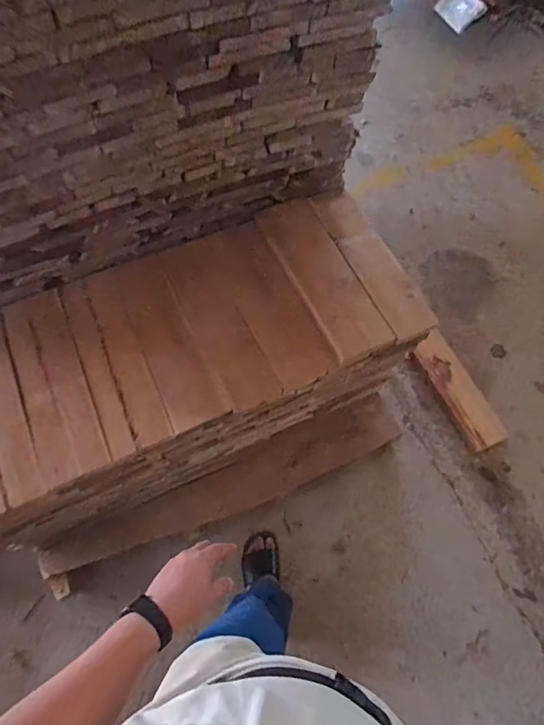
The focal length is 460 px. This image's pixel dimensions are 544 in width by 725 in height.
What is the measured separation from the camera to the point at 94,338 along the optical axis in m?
1.069

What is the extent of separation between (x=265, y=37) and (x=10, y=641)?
1608mm

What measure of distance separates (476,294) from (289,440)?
93.6 cm

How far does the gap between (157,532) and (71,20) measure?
1.249 metres

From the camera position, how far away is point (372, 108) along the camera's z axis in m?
2.175

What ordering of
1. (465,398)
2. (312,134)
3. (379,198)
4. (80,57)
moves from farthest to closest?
1. (379,198)
2. (465,398)
3. (312,134)
4. (80,57)

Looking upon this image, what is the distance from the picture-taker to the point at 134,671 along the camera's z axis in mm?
486

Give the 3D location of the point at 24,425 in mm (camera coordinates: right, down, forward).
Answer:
(-529, 134, 977)

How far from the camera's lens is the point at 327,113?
3.322 feet

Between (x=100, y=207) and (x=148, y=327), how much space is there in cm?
28.2

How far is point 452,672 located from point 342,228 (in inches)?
49.70

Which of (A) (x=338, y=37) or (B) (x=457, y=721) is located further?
(B) (x=457, y=721)

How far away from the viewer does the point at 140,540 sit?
1378 mm

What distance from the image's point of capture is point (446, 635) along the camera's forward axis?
1.320 meters

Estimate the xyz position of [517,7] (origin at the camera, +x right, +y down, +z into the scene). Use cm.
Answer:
(110.8, -159.8, 205.9)

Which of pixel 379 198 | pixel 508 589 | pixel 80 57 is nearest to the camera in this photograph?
pixel 80 57

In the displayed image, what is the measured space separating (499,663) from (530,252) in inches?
58.81

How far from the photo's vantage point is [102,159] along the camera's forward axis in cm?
90.3

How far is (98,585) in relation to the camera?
4.429 feet

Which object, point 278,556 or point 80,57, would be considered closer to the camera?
point 80,57

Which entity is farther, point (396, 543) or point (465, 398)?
point (465, 398)

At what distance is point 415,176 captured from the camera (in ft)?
6.705

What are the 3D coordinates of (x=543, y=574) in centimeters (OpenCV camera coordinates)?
(82.4, 64.6, 138.9)
